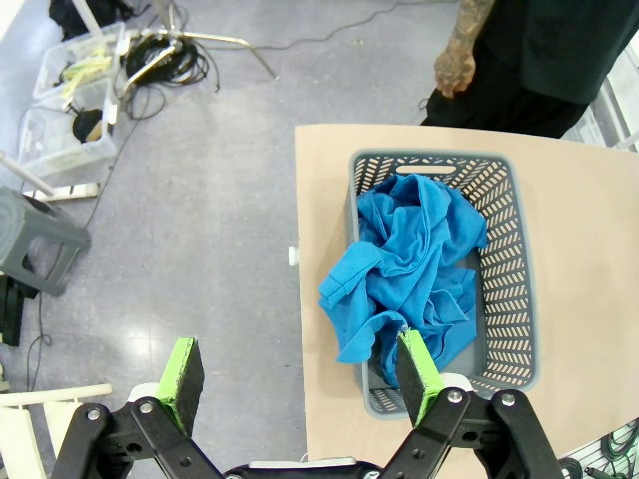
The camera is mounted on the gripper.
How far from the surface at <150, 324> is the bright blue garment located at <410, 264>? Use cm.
Estimated: 121 cm.

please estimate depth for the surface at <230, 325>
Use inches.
That's 51 in.

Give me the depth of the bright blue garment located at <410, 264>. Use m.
Close to 0.39 m.

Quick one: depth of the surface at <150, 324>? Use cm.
Approximately 128 cm.

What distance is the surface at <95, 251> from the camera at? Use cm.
The depth is 134 cm.

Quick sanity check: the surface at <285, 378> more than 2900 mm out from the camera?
No

